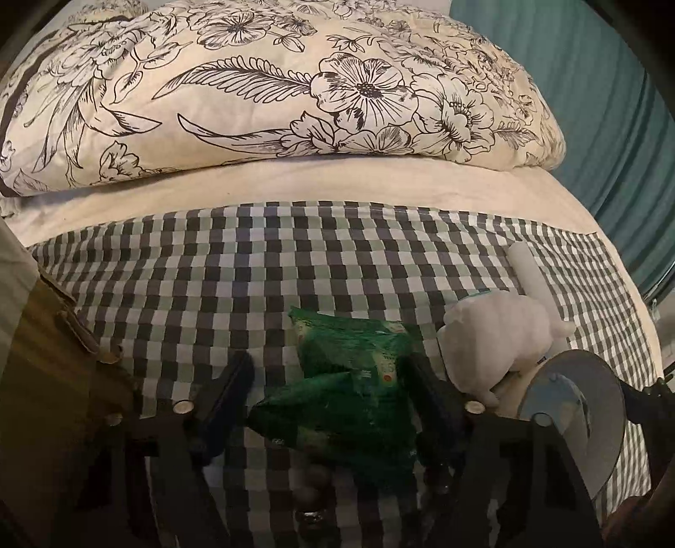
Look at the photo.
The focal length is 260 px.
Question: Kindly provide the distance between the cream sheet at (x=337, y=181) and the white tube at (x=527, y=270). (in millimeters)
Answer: About 171 millimeters apart.

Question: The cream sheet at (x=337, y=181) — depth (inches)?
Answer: Its depth is about 8 inches.

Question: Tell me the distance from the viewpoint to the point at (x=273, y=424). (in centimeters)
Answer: It's roughly 9 centimeters from the lens.

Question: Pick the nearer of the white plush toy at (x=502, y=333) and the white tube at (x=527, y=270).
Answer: That's the white plush toy.

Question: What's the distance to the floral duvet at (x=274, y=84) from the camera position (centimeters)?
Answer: Its depth is about 16 centimeters.

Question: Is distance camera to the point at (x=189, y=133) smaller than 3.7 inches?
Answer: nope

